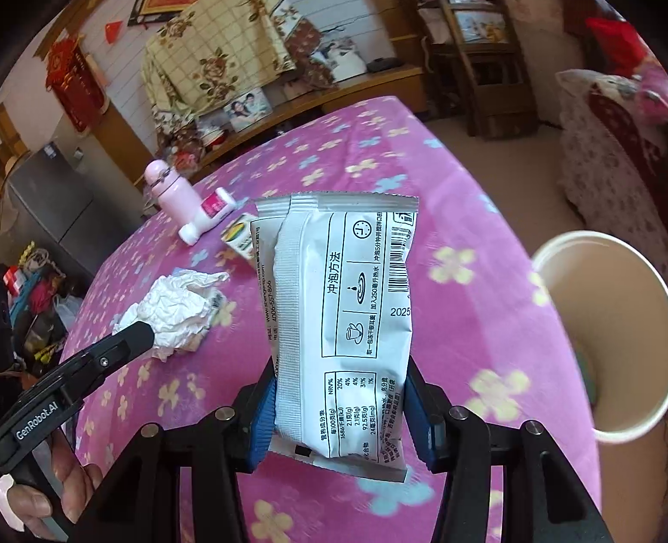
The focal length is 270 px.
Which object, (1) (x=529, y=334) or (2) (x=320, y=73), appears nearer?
(1) (x=529, y=334)

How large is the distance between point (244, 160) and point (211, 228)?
0.33 m

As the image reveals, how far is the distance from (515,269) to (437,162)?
18.6cm

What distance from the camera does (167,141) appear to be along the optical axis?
1.27m

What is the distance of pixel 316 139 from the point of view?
52.0 cm

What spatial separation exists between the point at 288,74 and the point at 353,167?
1386 millimetres

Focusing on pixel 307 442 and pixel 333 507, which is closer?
pixel 307 442

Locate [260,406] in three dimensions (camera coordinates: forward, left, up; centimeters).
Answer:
(7.9, 2.5, -4.5)

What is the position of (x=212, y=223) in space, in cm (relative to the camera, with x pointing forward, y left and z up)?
(42.1, 21.0, 8.7)

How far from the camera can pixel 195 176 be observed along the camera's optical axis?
1349mm

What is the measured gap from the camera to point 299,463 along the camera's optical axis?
14.4 cm

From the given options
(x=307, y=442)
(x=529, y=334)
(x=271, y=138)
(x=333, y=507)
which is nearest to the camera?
(x=307, y=442)

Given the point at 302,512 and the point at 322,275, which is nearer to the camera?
the point at 322,275

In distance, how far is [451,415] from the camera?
2.74 inches

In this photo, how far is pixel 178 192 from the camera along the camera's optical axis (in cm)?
40.0

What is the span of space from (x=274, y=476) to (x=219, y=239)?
35.1 centimetres

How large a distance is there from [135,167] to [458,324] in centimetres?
227.3

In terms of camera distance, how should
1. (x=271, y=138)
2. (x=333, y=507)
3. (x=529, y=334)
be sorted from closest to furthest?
(x=333, y=507) → (x=529, y=334) → (x=271, y=138)

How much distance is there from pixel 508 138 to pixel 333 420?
1.48 m

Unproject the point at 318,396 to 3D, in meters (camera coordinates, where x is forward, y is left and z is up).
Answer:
(0.091, 0.006, -0.046)

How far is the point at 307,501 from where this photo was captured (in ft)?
0.41

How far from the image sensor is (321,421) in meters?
0.09

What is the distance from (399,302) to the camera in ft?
0.32
